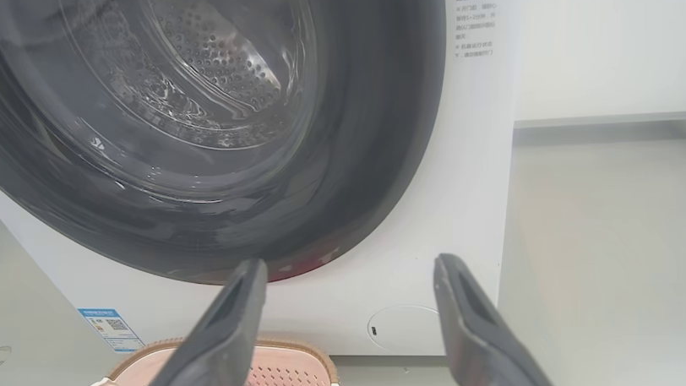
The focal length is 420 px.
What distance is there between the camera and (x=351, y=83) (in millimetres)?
312

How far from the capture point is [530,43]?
33.43 inches

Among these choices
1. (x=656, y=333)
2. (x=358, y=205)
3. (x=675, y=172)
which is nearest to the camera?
(x=358, y=205)

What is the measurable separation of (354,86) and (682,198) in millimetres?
732

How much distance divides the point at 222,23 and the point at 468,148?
0.245m

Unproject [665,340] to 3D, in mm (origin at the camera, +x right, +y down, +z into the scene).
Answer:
(419, 191, 512)

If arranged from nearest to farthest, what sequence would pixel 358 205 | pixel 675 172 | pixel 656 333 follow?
pixel 358 205 → pixel 656 333 → pixel 675 172

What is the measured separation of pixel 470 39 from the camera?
0.306 metres

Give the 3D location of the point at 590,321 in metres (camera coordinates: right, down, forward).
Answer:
(0.343, 0.178, 0.555)

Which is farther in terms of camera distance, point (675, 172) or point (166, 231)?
point (675, 172)

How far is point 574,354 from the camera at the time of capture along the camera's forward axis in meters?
0.521

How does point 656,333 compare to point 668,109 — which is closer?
point 656,333

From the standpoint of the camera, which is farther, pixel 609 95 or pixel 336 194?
pixel 609 95

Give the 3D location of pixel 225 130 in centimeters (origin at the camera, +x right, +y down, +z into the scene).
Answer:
(-12.6, -6.6, 45.0)

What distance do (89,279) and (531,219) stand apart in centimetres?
71.7

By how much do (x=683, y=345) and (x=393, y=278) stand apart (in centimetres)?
39.0

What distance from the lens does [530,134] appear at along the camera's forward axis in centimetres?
96.6

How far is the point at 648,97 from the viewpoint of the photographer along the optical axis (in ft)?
2.907

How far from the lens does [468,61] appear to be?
31.4 centimetres

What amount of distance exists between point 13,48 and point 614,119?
104.8 centimetres

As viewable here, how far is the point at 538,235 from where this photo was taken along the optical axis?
72.3cm

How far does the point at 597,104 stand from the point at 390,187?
2.575ft

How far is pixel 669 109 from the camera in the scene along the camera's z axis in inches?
35.17
